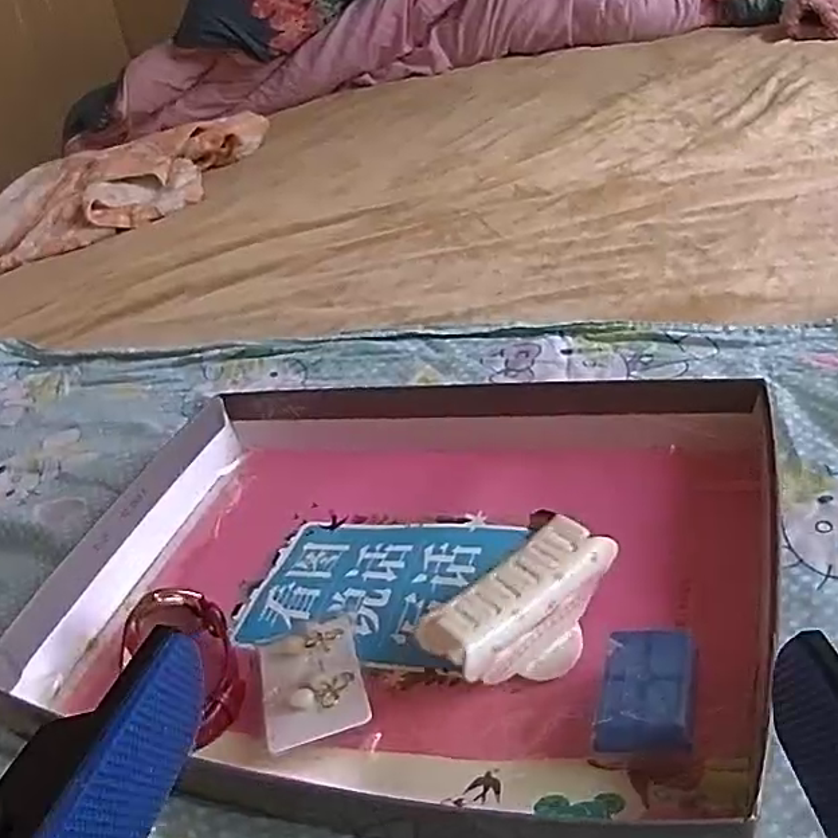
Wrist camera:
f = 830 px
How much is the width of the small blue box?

28 millimetres

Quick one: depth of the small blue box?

246 millimetres

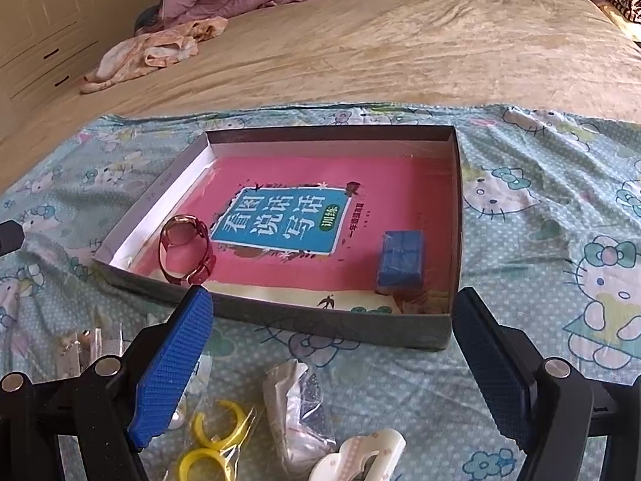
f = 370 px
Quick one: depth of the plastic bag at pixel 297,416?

184 millimetres

